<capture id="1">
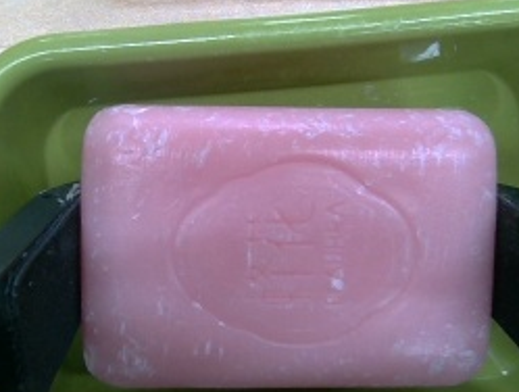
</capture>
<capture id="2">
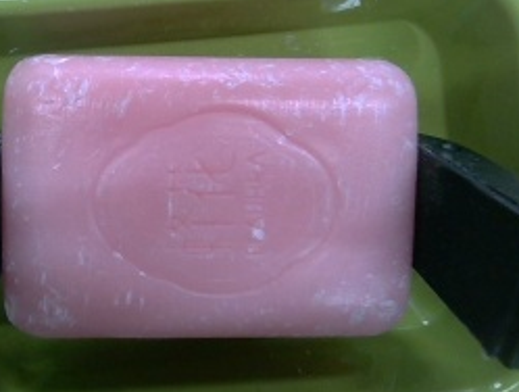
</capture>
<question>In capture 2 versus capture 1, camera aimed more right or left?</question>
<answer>Right.</answer>
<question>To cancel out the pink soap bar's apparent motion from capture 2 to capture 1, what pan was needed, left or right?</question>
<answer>Right.</answer>
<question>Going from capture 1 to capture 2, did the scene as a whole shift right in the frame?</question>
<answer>No.</answer>
